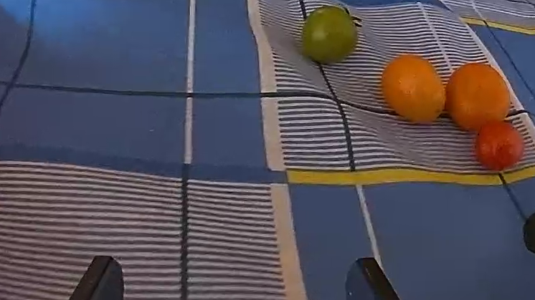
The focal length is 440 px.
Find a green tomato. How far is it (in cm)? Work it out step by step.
Location: (330, 28)
Edges: (329, 6), (329, 62)
Apparent size = 62 - 6 = 56 px
Physical size: about 3.2 cm
Distance = focal length * physical size / apparent size = 440 * 3.2 / 56 = 25.1 cm
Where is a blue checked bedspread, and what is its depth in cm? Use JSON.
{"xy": [143, 118], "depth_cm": 20.6}
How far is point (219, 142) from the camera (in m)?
0.203
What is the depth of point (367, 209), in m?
0.188
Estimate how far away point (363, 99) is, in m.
0.237
